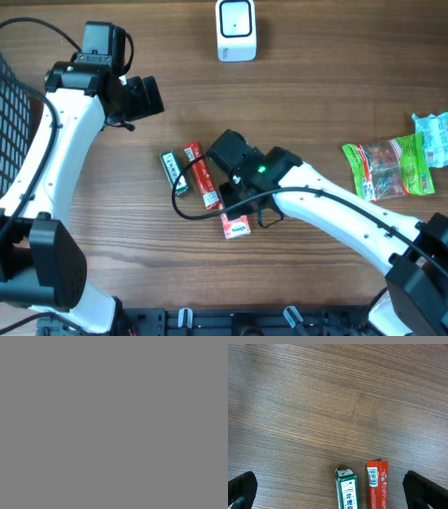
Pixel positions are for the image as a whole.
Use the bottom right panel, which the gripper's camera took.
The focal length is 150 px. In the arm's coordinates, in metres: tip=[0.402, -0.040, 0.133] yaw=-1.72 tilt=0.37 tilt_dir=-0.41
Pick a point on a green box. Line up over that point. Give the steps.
Green box: at (346, 493)
Where the gripper would land: (321, 439)
Error right in the picture ≈ 0.038 m
Error up in the picture ≈ -0.078 m
Picture right, in the arm's axes = (cos(yaw), sin(yaw)) = (cos(-1.72), sin(-1.72)) = (-0.149, -0.989)
Picture up, in the arm's axes = (-sin(yaw), cos(yaw)) = (0.989, -0.149)
Move = error right × picture right + error up × picture up = 0.038 × (-0.149, -0.989) + (-0.078) × (0.989, -0.149) = (-0.083, -0.026) m
New position = tip + move = (0.402, -0.040) + (-0.083, -0.026) = (0.319, -0.066) m
Distance to move = √((-0.083)² + (-0.026)²) = 0.087 m
Lined up already (within 0.02 m)? 0.087 ≥ 0.02, so no
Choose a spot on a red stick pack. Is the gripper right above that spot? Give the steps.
Red stick pack: at (377, 486)
Where the gripper would land: (321, 439)
Error right in the picture ≈ 0.094 m
Error up in the picture ≈ -0.079 m
Picture right, in the arm's axes = (cos(yaw), sin(yaw)) = (cos(-1.72), sin(-1.72)) = (-0.149, -0.989)
Picture up, in the arm's axes = (-sin(yaw), cos(yaw)) = (0.989, -0.149)
Move = error right × picture right + error up × picture up = 0.094 × (-0.149, -0.989) + (-0.079) × (0.989, -0.149) = (-0.092, -0.081) m
New position = tip + move = (0.402, -0.040) + (-0.092, -0.081) = (0.310, -0.121) m
Distance to move = √((-0.092)² + (-0.081)²) = 0.123 m
Lined up (within 0.02 m)? 0.123 ≥ 0.02, so no
